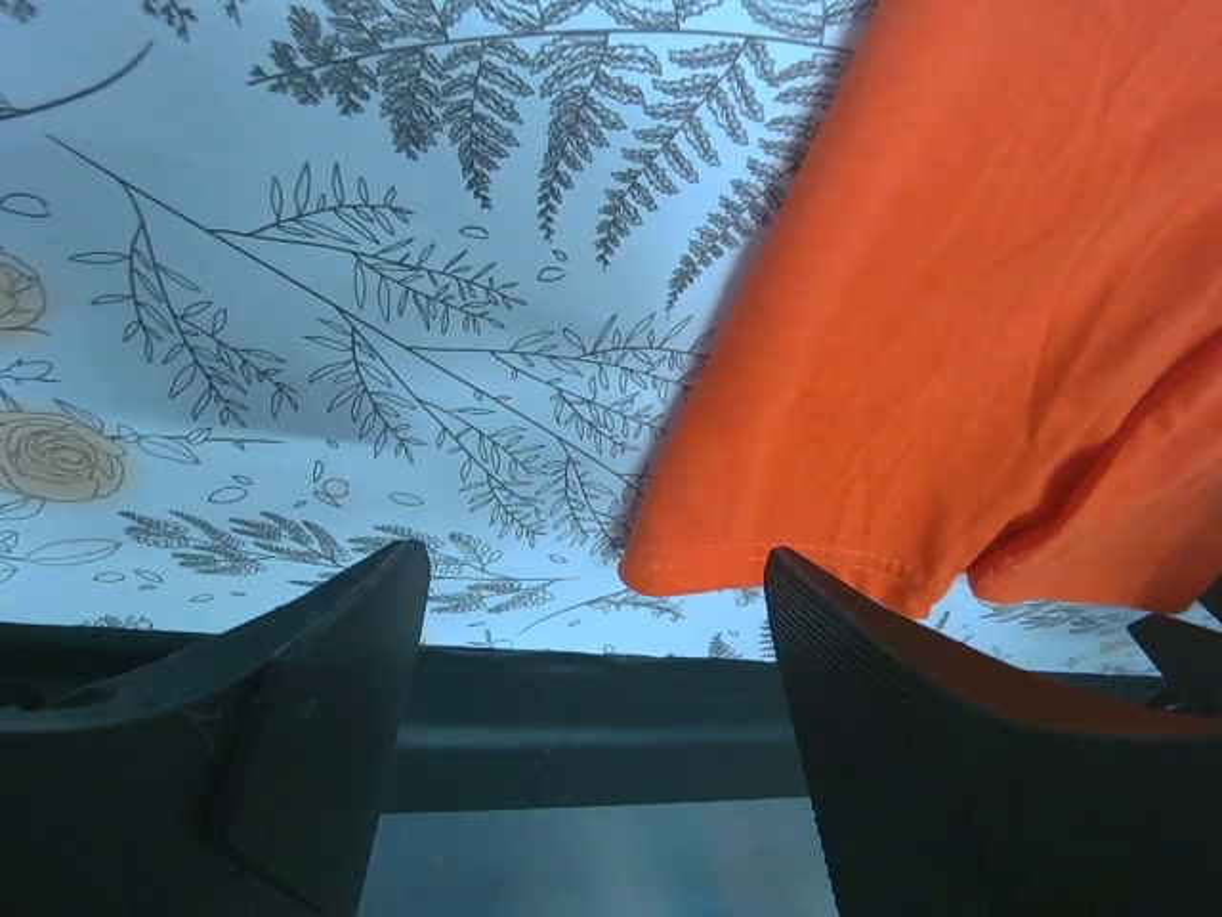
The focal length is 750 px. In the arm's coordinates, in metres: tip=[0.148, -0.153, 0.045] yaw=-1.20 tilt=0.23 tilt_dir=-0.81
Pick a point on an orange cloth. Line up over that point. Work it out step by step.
Orange cloth: pixel (961, 377)
Going straight down, the gripper lands at: (558, 434)
Error right in the picture ≈ 0.097 m
Error up in the picture ≈ 0.006 m
Picture right, in the arm's axes = (cos(yaw), sin(yaw)) = (cos(-1.20), sin(-1.20)) = (0.362, -0.932)
Picture up, in the arm's axes = (-sin(yaw), cos(yaw)) = (0.932, 0.362)
Move = error right × picture right + error up × picture up = 0.097 × (0.362, -0.932) + 0.006 × (0.932, 0.362) = (0.041, -0.088) m
New position = tip + move = (0.148, -0.153) + (0.041, -0.088) = (0.189, -0.241) m
Distance to move = √(0.041² + (-0.088)²) = 0.097 m
Lined up before moving (within 0.02 m)? 0.097 ≥ 0.02, so no
